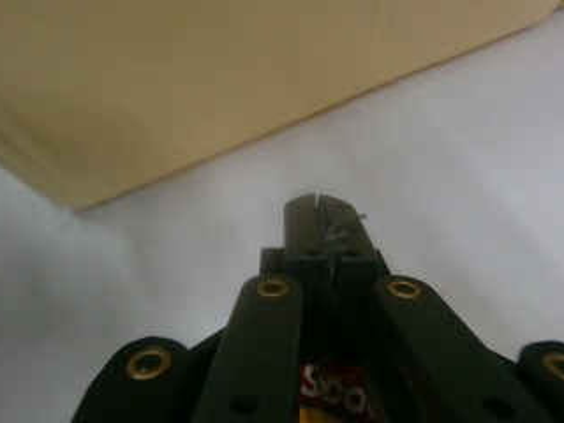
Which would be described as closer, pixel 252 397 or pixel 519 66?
pixel 252 397

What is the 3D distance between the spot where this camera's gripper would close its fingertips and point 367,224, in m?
0.06

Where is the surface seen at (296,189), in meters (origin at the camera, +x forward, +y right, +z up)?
(0.171, 0.007, 0.010)

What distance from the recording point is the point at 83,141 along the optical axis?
5.29 inches

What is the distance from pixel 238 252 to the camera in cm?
15.9

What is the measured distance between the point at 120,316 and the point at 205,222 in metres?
0.05

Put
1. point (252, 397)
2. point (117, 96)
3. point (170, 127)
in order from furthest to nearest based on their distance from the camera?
point (170, 127)
point (117, 96)
point (252, 397)

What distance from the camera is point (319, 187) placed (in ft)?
0.56

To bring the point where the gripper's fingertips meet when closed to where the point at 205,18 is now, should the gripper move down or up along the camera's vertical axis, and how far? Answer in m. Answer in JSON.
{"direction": "up", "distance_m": 0.066}

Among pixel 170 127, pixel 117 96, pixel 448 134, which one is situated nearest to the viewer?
pixel 117 96

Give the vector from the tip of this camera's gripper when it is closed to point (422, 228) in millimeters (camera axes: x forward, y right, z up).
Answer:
(45, 50, 0)

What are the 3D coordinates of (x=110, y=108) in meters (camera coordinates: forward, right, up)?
(0.128, -0.058, 0.035)

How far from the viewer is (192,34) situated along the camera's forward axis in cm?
11.9

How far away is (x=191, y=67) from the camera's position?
0.13 metres

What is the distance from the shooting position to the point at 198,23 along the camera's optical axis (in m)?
0.12

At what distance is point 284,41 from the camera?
0.14 metres

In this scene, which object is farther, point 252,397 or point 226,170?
point 226,170

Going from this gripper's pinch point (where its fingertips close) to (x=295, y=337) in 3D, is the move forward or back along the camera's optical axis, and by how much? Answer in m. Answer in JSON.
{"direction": "back", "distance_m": 0.050}

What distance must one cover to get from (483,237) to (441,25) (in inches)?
3.72

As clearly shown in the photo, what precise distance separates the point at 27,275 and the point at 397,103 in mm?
187

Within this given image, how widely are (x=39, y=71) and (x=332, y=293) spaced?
0.10m

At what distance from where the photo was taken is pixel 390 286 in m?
0.08

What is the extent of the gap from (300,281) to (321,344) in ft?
0.05

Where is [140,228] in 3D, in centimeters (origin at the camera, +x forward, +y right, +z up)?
(16.9, -6.3, -0.7)

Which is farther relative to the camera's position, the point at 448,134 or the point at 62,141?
the point at 448,134

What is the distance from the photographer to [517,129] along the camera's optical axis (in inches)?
6.90

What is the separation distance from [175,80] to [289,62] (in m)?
0.05
